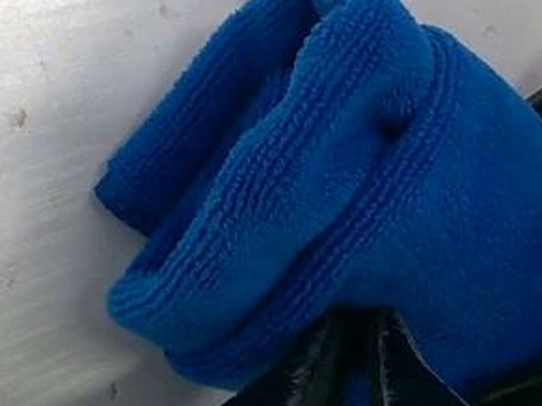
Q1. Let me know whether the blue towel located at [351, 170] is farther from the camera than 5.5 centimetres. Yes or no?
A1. yes

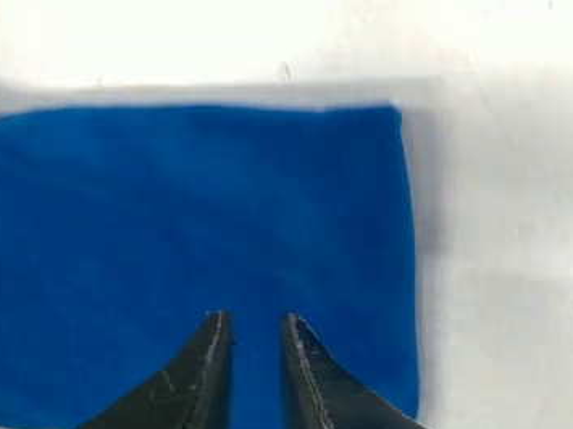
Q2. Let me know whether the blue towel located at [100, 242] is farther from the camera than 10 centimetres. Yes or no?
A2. yes

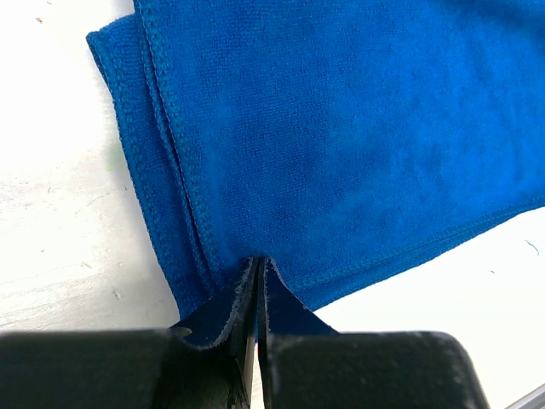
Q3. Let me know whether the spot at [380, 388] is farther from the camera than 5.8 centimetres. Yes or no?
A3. no

